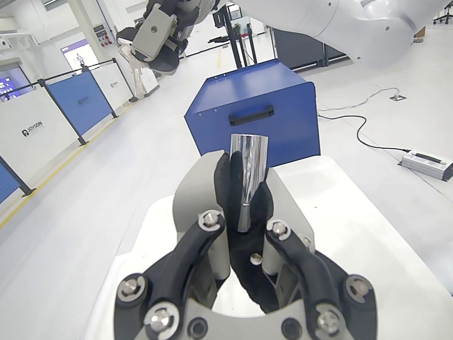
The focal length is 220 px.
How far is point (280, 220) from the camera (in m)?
0.093
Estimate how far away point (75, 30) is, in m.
4.669
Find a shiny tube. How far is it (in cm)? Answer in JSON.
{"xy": [249, 161], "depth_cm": 11.0}
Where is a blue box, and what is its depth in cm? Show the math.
Position in the image: (251, 110)
Edge pixels: (191, 136), (315, 101)
Span in pixels = √((315 − 191)² + (136 − 101)²) = 129 px
True span ≈ 40.2 cm
Depth = focal length × true span ÷ span in pixels = 220 × 40.2 ÷ 129 = 68.6 cm
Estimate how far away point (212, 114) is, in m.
0.676
